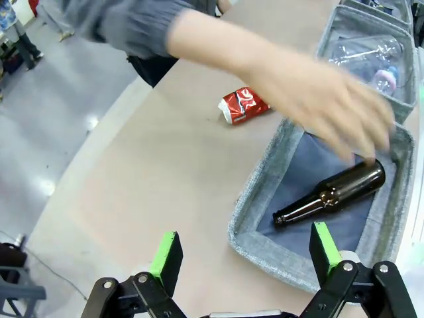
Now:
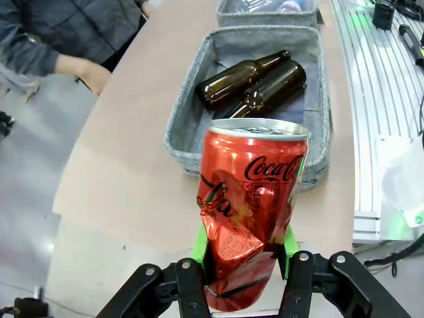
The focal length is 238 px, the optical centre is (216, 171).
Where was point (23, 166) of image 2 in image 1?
[39, 106]
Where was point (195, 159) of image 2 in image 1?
[258, 264]
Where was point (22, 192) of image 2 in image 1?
[30, 133]
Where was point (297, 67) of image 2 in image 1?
[380, 170]
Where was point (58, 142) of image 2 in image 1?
[81, 94]
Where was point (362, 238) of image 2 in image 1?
out of view
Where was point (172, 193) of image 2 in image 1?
[211, 260]
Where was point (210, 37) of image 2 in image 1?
hidden
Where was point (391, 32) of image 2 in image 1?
out of view
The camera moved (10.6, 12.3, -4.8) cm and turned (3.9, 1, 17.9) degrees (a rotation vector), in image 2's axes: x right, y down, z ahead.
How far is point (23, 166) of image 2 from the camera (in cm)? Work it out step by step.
Match in image 1: (39, 106)
Lens distortion: too large to triangulate
Depth: about 209.5 cm
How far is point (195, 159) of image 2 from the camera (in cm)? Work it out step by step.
Match in image 1: (258, 264)
Lens distortion: too large to triangulate
Depth: about 30.7 cm
